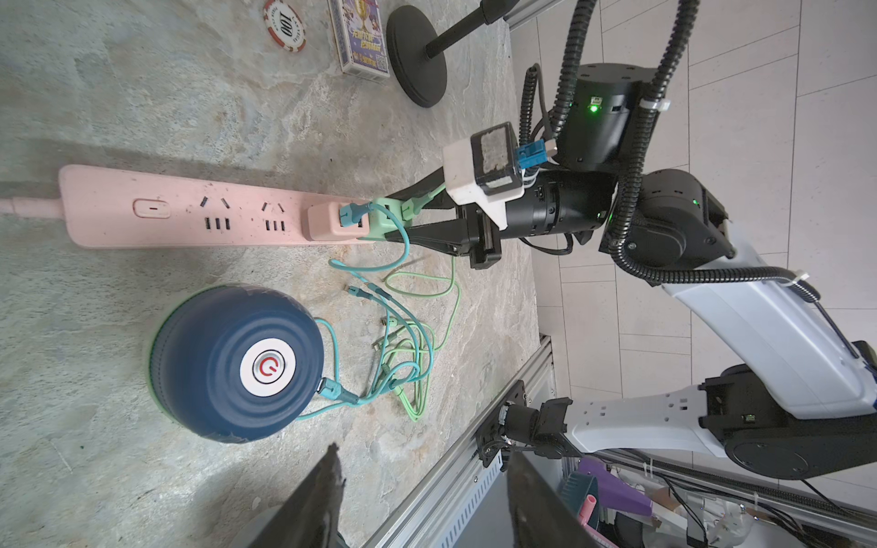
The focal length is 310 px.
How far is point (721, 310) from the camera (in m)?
0.27
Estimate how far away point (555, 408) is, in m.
0.53
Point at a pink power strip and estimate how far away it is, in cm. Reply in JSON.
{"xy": [123, 208], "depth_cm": 18.6}
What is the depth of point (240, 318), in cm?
15.8
